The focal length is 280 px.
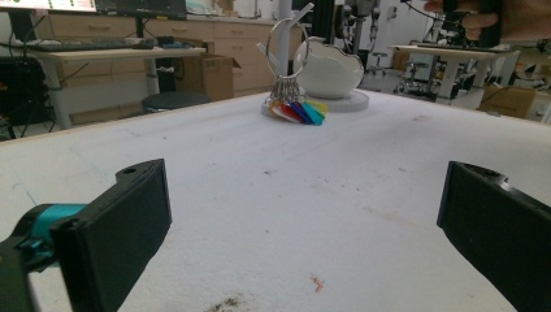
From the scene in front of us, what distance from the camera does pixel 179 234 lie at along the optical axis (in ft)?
0.64

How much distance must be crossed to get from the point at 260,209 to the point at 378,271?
0.10 metres

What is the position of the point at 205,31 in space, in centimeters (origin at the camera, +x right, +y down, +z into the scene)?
(-65.2, -116.2, 262.9)

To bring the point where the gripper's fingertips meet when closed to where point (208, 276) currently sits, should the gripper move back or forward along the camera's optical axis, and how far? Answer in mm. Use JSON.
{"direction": "forward", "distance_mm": 51}

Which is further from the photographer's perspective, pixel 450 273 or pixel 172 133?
pixel 172 133

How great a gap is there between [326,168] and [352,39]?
354.3cm

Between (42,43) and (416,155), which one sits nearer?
(416,155)

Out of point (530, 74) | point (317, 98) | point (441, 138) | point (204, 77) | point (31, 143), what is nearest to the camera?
point (31, 143)

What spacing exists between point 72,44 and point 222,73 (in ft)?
3.87

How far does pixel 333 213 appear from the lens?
0.744ft

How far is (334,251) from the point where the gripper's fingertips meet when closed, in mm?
98

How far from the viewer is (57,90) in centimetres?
151.2

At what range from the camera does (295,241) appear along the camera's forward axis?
195mm

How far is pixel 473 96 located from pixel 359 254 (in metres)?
2.86

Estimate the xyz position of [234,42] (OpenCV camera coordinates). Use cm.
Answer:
(-42.3, -117.0, 289.4)

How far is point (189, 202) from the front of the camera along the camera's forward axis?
0.763ft

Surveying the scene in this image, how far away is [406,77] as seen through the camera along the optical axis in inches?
153.79

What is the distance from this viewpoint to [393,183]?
0.28m

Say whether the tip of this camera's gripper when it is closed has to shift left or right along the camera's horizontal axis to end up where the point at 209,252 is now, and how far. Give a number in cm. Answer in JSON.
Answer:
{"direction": "left", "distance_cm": 5.2}

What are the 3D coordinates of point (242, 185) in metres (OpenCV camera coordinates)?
(-0.031, 0.027, 0.261)

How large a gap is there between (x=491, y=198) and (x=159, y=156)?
299 mm

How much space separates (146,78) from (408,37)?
3268 millimetres

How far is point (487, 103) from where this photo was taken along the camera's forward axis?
280.1 centimetres

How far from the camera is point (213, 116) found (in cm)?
45.3

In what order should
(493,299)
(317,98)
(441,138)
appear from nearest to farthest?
(493,299)
(441,138)
(317,98)

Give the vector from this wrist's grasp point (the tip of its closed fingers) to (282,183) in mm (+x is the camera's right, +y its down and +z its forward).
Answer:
(-3, 19, 152)
